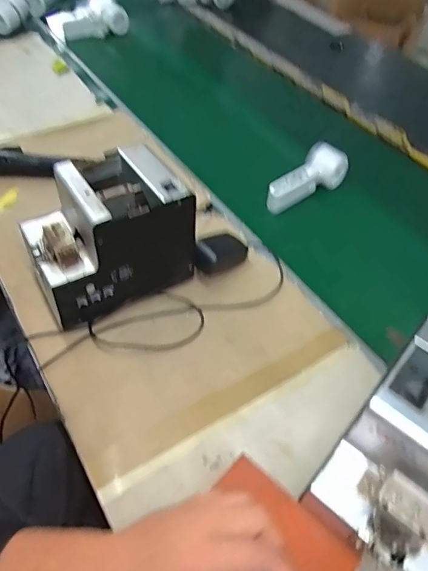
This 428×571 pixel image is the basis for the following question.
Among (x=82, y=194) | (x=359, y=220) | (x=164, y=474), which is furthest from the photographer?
(x=359, y=220)

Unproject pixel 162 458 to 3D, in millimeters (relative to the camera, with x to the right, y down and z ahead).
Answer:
(-53, 176, 462)

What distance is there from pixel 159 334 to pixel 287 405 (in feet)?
0.571

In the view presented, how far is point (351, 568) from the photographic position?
1.219ft

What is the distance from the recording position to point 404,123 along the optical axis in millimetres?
1253

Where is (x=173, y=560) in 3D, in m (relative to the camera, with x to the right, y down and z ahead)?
(-0.028, 0.188, 0.309)

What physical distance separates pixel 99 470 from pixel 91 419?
0.054 m

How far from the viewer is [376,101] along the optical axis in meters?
1.294

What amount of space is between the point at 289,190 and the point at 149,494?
50.2 cm

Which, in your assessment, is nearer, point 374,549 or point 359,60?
point 374,549

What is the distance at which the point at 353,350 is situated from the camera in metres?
0.544

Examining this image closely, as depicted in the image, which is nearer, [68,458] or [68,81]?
[68,458]

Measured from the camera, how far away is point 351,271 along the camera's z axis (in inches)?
29.72

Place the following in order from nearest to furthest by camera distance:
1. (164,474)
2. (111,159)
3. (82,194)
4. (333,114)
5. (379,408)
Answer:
(379,408) → (164,474) → (82,194) → (111,159) → (333,114)

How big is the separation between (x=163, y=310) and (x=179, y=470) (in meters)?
0.202

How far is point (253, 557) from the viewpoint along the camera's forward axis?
12.53 inches

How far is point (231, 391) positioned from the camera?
0.518 m

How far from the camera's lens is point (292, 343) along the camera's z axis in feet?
1.841

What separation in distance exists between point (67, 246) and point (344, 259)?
455 millimetres

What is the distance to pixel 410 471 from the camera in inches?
14.58

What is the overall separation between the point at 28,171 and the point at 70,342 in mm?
373

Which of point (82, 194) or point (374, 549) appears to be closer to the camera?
point (374, 549)

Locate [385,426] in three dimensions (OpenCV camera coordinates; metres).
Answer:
(0.133, 0.110, 0.353)
